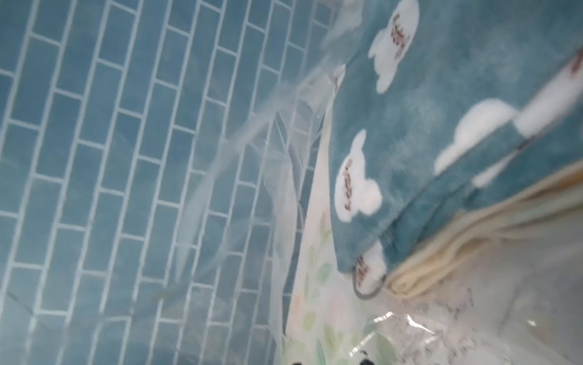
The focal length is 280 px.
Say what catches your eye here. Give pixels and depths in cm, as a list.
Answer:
- blue blanket [460, 87]: 13.3 cm

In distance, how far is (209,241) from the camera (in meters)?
0.532

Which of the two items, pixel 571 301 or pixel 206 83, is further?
pixel 206 83

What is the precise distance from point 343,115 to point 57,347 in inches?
21.55

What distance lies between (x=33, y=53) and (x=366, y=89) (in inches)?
20.45

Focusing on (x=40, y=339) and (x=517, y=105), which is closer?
(x=517, y=105)

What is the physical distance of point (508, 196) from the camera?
0.122 meters

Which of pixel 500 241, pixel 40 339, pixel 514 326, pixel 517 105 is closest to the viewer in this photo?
pixel 517 105

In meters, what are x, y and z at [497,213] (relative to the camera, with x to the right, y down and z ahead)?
(0.111, 0.015, 0.136)

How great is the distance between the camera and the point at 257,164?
566mm

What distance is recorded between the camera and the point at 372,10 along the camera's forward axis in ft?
0.842

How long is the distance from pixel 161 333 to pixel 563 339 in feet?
1.831

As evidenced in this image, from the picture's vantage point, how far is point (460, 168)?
0.430 ft

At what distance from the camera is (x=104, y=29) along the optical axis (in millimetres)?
513

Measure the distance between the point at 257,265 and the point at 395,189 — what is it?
434 mm

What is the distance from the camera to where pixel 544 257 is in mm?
125

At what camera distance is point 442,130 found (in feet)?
0.457

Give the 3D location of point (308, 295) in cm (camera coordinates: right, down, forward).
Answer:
(2.7, 16.4, 41.5)
